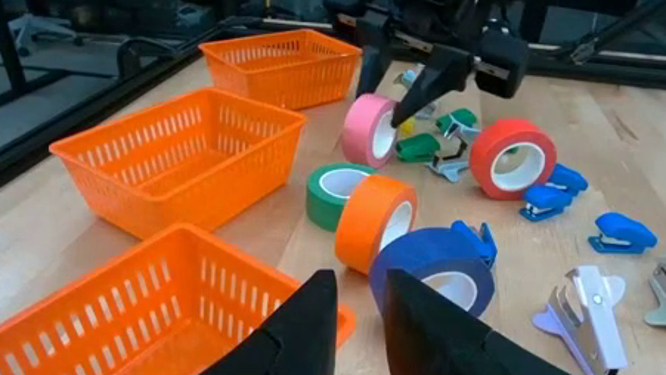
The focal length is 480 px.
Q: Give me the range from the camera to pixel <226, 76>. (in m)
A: 0.494
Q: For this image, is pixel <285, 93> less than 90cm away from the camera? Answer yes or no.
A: yes
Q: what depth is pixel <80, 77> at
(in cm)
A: 295.4
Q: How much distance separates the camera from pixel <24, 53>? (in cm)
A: 332.1
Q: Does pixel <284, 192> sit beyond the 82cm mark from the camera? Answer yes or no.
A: no
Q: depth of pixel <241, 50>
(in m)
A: 0.571
